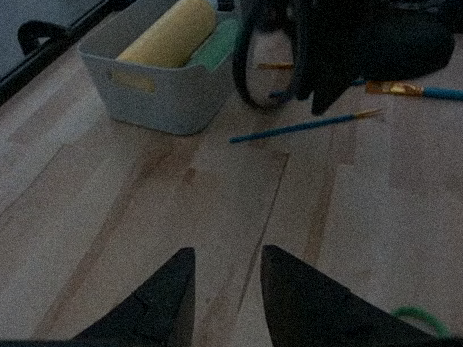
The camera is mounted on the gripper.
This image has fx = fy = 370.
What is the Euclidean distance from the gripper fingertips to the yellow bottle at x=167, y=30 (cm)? 33.0 cm.
